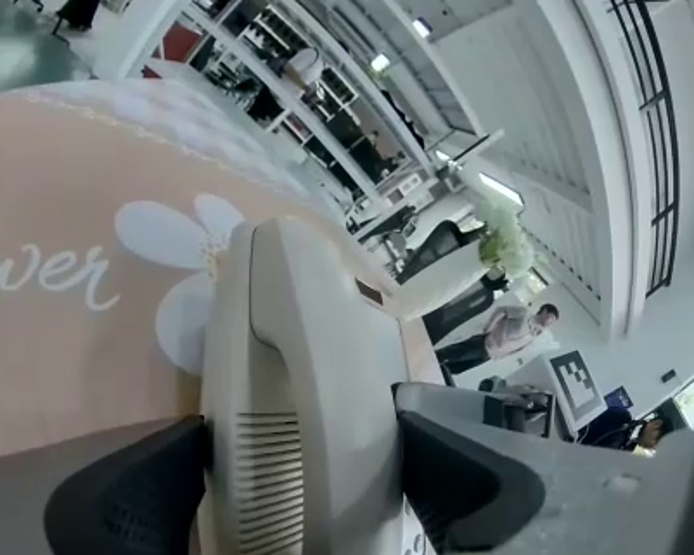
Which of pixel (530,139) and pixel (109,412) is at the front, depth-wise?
The closer one is pixel (109,412).
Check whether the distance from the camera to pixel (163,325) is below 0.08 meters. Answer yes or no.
no
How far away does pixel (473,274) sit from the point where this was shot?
0.439 meters from the camera.
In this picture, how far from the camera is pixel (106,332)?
0.088 meters.
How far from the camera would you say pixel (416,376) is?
The camera is 0.390 meters from pixel (416,376).
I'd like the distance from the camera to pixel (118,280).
Close to 0.106 meters.
